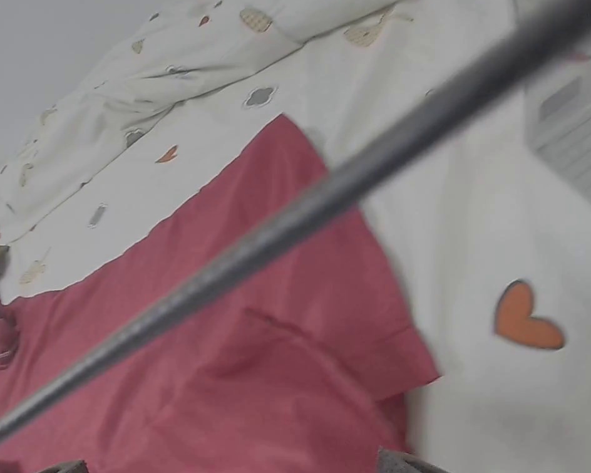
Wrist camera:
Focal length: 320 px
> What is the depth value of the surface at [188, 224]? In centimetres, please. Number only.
29.8
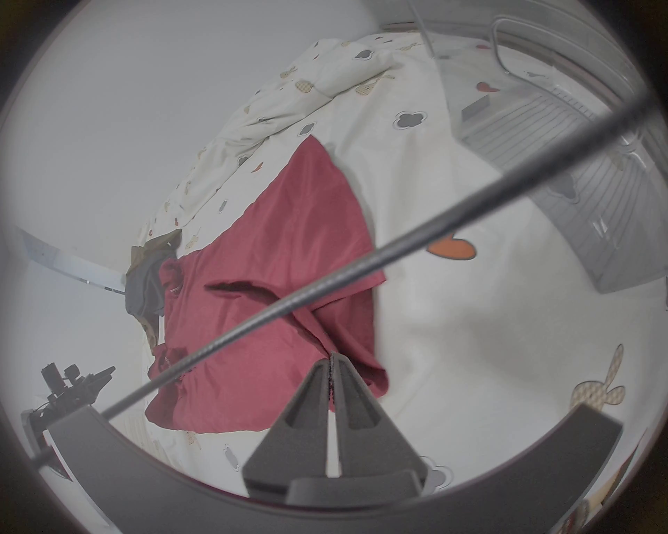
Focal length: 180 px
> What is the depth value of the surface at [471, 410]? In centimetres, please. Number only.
8.3
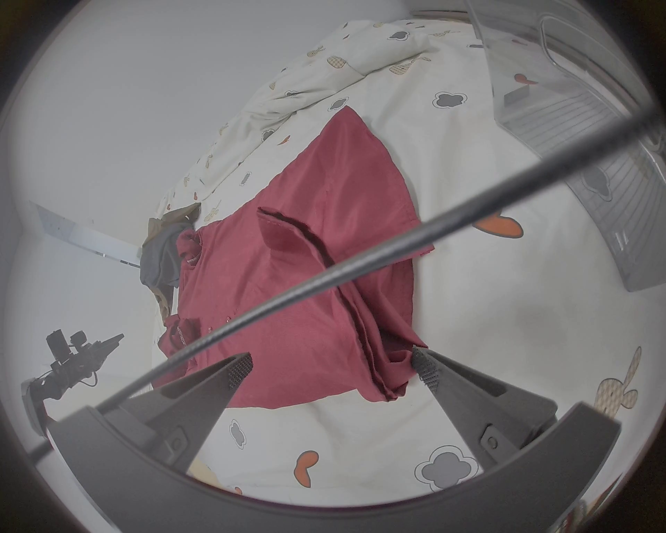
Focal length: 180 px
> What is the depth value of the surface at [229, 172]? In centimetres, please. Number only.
52.3
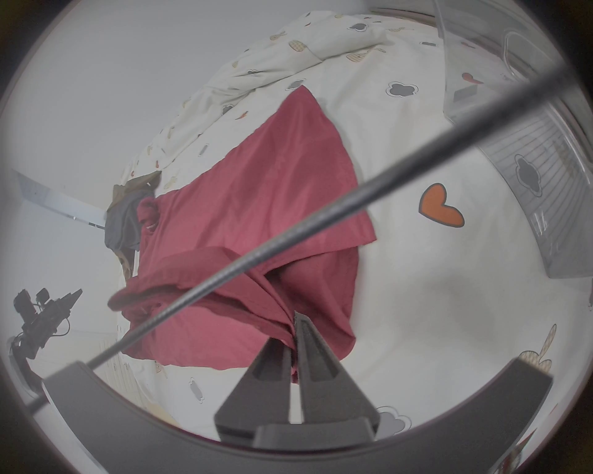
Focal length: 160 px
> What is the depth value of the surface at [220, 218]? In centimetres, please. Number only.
20.7
